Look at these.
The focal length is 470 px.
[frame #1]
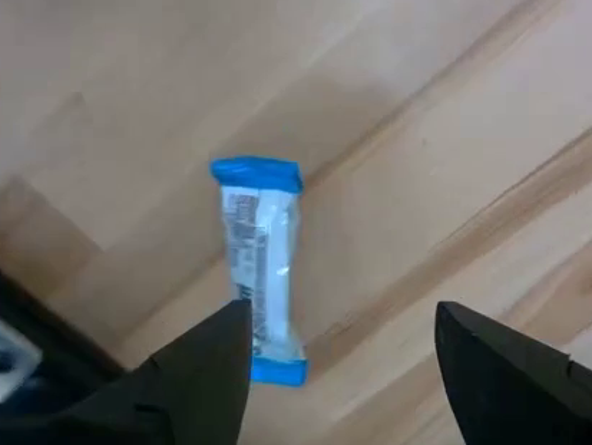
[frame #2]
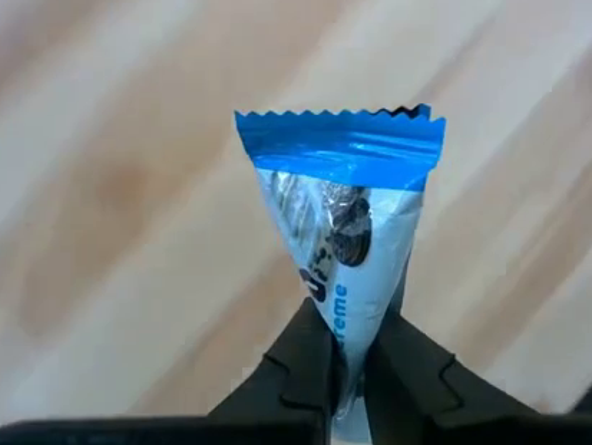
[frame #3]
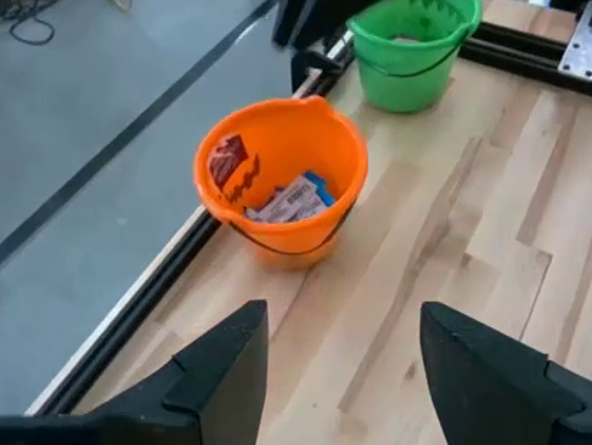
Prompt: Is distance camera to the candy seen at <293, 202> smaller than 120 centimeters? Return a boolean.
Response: True

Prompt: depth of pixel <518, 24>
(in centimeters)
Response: 75.2

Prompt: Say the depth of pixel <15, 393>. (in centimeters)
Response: 133.3

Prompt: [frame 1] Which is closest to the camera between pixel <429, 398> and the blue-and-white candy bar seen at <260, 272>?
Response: blue-and-white candy bar seen at <260, 272>

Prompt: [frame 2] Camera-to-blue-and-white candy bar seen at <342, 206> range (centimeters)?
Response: 7.9

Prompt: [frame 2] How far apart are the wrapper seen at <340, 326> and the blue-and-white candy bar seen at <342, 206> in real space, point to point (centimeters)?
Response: 2.2

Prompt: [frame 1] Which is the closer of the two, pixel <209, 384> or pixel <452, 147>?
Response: pixel <209, 384>

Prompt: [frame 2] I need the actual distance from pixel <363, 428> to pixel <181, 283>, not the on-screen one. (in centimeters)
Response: 11.5

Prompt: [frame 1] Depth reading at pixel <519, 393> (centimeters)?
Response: 7.1

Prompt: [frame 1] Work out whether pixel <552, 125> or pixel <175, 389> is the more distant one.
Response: pixel <552, 125>

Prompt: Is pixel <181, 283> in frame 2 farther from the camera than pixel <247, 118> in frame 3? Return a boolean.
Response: False

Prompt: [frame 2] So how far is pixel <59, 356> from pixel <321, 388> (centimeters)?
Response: 15.4

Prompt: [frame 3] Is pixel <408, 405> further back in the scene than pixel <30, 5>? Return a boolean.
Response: False

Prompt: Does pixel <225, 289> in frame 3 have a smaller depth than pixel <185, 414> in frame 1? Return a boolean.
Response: False

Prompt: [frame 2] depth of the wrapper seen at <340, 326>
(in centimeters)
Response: 8.3

